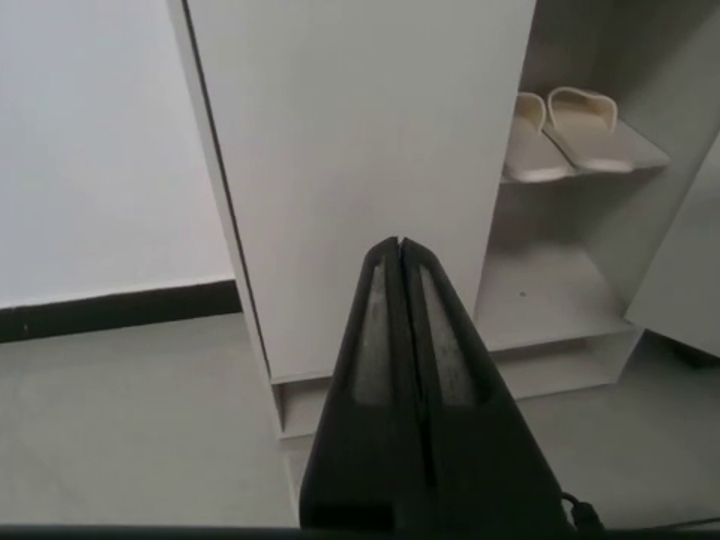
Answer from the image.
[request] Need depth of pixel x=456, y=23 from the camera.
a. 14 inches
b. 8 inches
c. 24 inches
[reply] a
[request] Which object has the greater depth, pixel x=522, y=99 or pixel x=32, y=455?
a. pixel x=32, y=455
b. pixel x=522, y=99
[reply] a
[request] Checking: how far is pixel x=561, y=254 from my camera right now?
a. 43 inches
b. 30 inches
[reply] b
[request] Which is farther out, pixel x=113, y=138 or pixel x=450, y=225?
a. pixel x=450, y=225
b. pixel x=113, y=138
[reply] b
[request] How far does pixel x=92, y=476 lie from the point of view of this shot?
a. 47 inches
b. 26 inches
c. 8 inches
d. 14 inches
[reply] b
